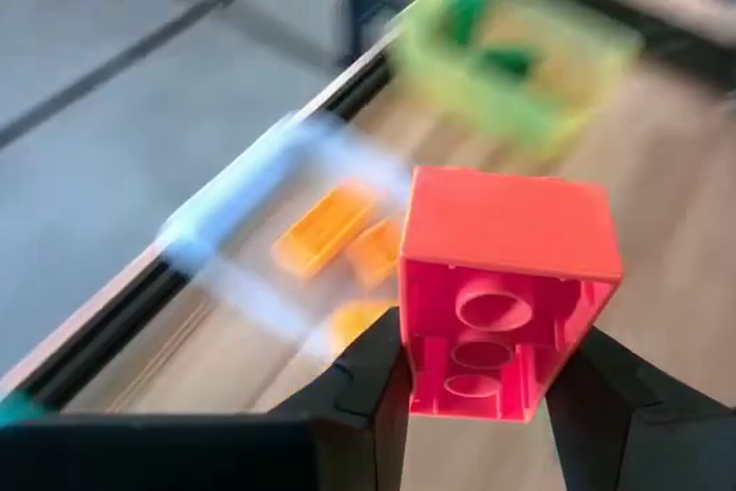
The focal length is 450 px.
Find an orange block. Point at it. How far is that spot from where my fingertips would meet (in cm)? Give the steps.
Where the fingertips would meet: at (477, 330), depth ≈ 11.0 cm
Orange block: at (317, 236), depth ≈ 32.2 cm
Ahead = object depth − fingertip depth = 32.2 − 11.0 = 21.2 cm
Right of the fingertips ≈ -9.5 cm
Down from the fingertips ≈ -3.1 cm
Total distance = √(ahead² + right² + down²) = √(21.2² + (-9.5)² + (-3.1)²) = 23.4 cm
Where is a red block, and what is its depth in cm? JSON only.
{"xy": [510, 268], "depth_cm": 6.3}
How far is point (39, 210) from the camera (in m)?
1.259
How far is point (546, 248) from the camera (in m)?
0.065
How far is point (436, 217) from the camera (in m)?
0.069
